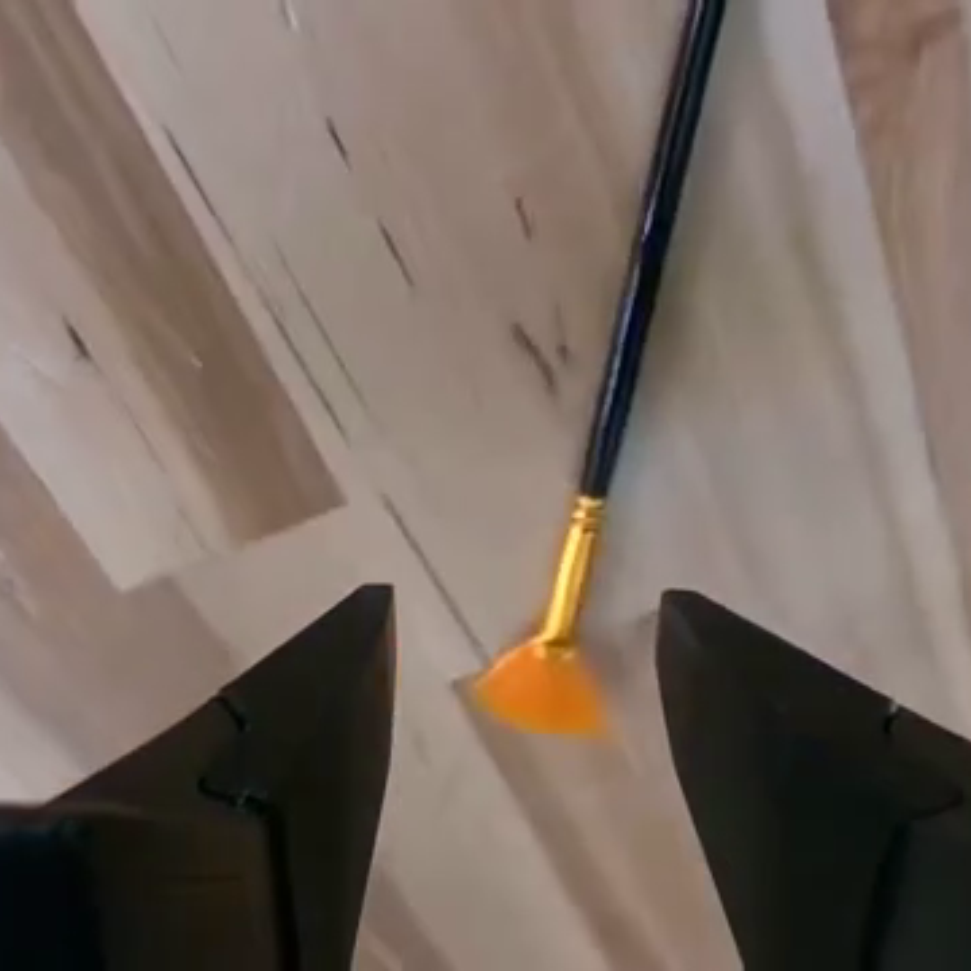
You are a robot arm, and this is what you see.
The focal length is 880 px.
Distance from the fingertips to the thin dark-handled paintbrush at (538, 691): 1.9 inches.
